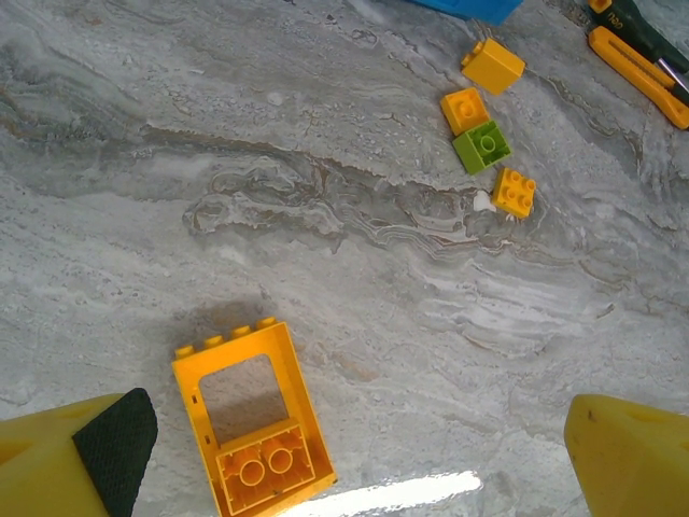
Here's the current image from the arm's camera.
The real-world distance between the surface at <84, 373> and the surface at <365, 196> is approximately 20.6 cm.
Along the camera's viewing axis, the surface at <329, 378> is 27.7 cm out.
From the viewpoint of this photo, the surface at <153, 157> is 26.3 cm away.
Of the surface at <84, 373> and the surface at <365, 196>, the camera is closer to the surface at <84, 373>.
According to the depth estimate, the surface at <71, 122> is 25.1 cm from the camera.
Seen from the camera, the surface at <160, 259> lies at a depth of 25.5 cm.
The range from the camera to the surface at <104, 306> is 24.1 cm.
